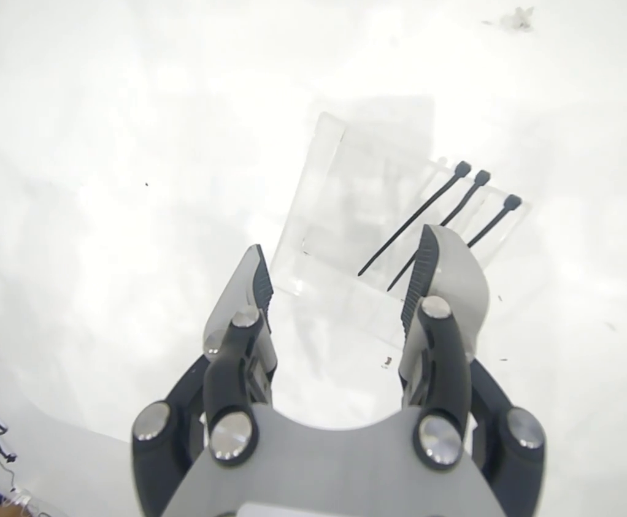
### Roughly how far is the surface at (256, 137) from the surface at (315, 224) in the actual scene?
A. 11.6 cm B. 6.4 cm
B. 6.4 cm

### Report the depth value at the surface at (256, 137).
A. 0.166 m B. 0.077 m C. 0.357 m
A. 0.166 m

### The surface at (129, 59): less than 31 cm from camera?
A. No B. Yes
B. Yes

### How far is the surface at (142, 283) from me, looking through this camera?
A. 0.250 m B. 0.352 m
A. 0.250 m

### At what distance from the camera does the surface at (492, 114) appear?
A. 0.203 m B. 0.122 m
B. 0.122 m

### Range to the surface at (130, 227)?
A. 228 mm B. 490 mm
A. 228 mm

